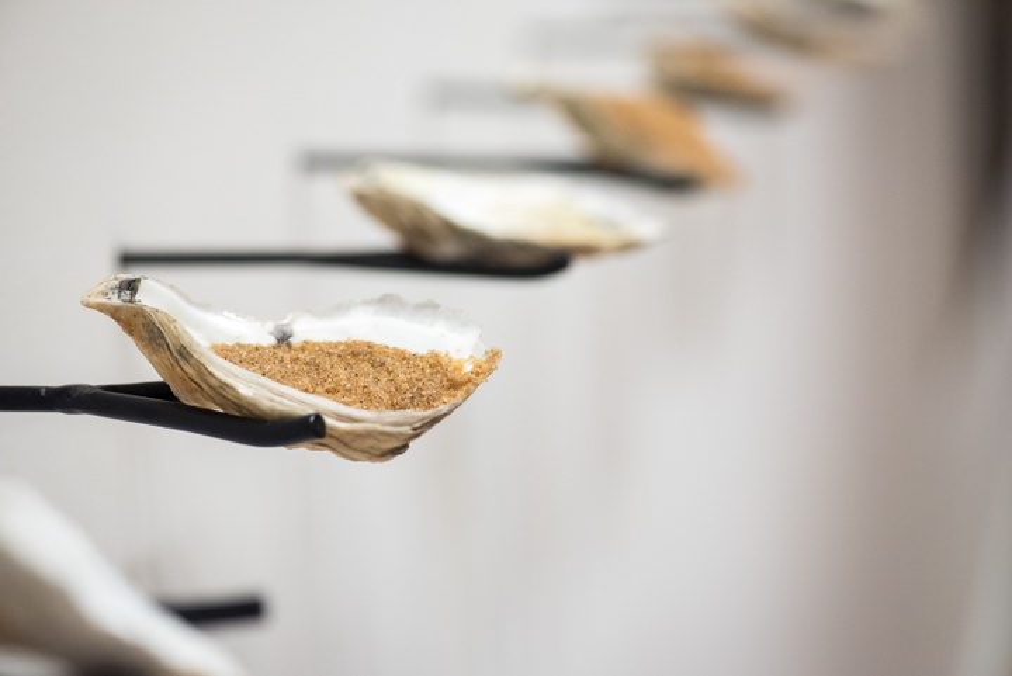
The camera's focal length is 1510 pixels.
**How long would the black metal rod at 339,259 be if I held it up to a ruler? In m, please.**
approx. 0.139 metres

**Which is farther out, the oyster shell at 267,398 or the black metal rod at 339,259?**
the black metal rod

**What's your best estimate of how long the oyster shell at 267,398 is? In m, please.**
approx. 0.089 metres

